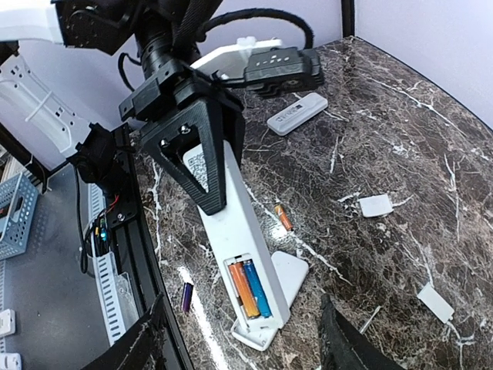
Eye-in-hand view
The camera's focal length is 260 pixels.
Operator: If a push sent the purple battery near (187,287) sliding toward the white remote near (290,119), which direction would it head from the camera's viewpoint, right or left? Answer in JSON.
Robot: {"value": "right"}
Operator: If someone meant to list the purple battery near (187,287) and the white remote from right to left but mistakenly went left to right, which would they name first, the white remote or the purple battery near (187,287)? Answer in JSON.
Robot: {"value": "the purple battery"}
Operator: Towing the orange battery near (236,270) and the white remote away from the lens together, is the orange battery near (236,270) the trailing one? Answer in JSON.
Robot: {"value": "yes"}
